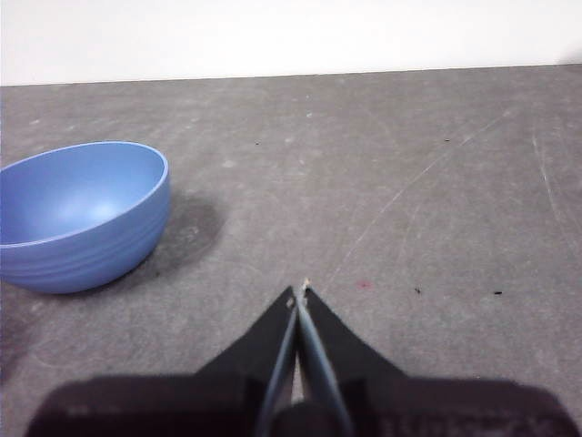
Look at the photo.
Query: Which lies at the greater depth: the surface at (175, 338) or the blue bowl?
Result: the blue bowl
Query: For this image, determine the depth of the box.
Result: I don't see any box in this image.
